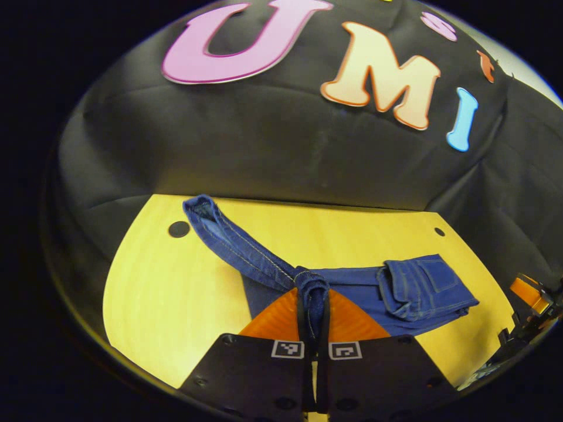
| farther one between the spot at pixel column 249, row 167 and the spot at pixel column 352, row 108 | spot at pixel column 249, row 167 |
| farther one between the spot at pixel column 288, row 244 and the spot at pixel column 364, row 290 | spot at pixel column 288, row 244 |
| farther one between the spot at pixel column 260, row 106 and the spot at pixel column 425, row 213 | spot at pixel column 425, row 213 |
